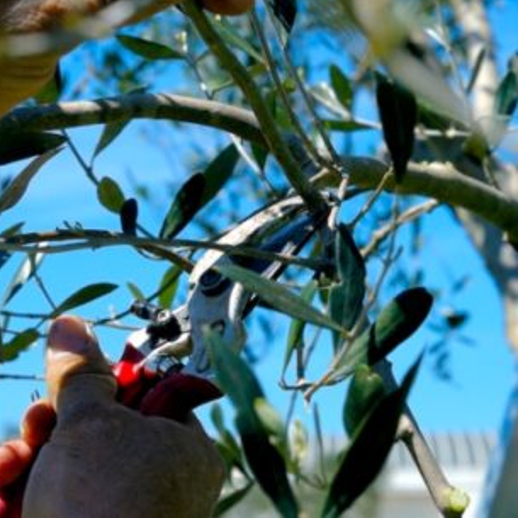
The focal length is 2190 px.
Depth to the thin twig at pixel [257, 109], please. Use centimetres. 85.2 cm
